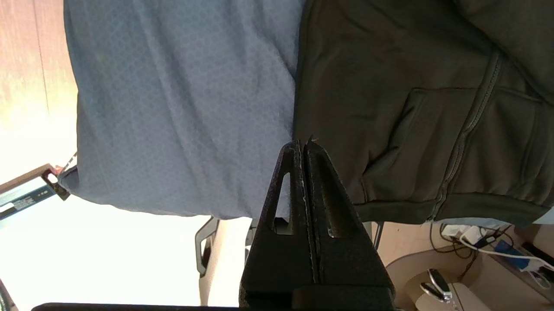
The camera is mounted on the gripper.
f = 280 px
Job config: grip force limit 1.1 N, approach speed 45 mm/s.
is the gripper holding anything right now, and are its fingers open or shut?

It doesn't appear to be holding anything, and its fingers look shut.

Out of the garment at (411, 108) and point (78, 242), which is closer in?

The garment at (411, 108)

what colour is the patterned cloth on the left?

It's a greyish blue.

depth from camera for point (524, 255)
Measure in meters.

1.192 m

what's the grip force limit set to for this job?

The grip force limit is 1.1 N.

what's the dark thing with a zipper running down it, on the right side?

a dark jacket or hoodie

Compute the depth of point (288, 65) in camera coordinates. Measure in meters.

0.288 m

